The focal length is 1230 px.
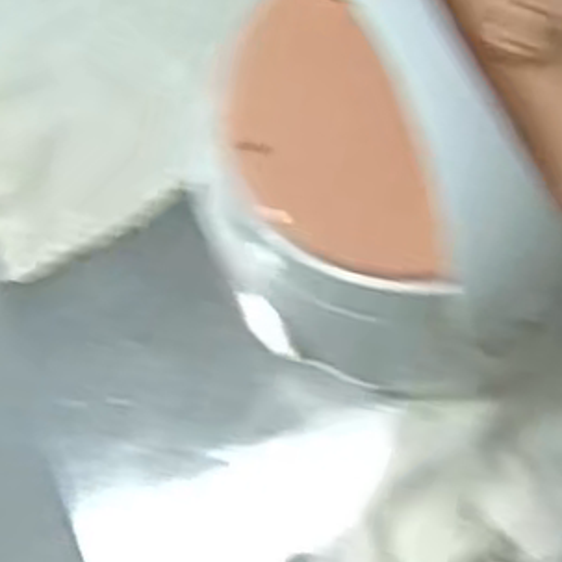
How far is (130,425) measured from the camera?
1620 millimetres

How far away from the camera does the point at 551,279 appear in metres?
0.58

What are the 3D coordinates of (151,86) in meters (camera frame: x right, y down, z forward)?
(-0.092, -0.138, 0.878)

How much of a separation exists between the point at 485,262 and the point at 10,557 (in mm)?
1149

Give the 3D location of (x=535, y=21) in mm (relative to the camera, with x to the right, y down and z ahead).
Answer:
(124, -127, 586)

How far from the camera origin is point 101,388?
163.3cm

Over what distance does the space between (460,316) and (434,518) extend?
14.5cm

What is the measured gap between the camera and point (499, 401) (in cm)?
69.7

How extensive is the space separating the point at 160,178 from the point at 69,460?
0.83m

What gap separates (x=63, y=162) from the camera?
84.5 cm

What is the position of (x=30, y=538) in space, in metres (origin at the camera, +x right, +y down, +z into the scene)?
(-0.301, 0.311, 1.589)

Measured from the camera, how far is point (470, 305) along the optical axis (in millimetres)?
584

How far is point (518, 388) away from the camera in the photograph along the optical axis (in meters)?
0.69

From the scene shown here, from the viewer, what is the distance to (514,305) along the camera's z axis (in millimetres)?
584

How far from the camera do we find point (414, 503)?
688mm
